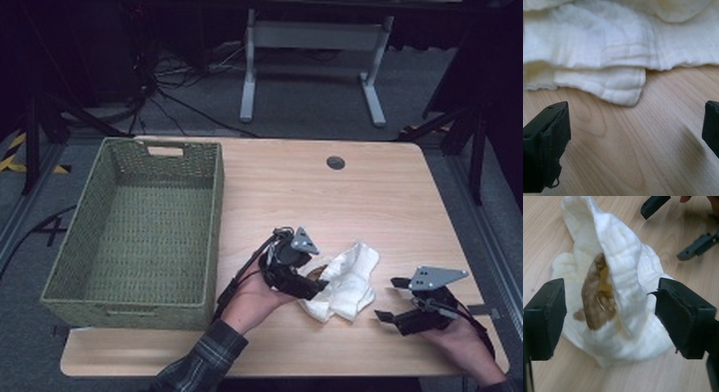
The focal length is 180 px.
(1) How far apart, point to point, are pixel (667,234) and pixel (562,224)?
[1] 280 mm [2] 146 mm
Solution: 2
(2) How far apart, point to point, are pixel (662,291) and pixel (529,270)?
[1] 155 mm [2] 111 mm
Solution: 1
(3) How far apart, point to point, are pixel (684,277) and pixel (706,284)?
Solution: 28 mm
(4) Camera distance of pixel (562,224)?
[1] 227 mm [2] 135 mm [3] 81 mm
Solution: 1
